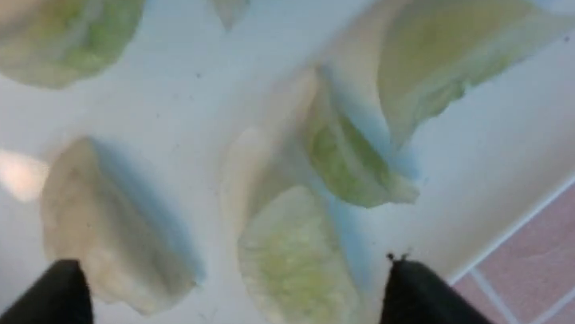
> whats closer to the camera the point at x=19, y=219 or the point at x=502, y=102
In the comparison between the point at x=19, y=219 and the point at x=502, y=102, the closer to the camera is the point at x=19, y=219.
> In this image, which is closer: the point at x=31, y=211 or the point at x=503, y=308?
In the comparison between the point at x=31, y=211 and the point at x=503, y=308, the closer to the camera is the point at x=31, y=211.
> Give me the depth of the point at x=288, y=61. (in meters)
Relative to the camera, the point at x=288, y=61 sits at a depth of 0.216m.
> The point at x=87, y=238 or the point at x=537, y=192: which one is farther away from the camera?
Of the point at x=87, y=238 and the point at x=537, y=192, the more distant from the viewpoint is the point at x=537, y=192.
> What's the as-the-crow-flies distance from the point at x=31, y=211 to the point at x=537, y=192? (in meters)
The distance separating the point at x=31, y=211 and the point at x=537, y=192 is roughly 0.160m.
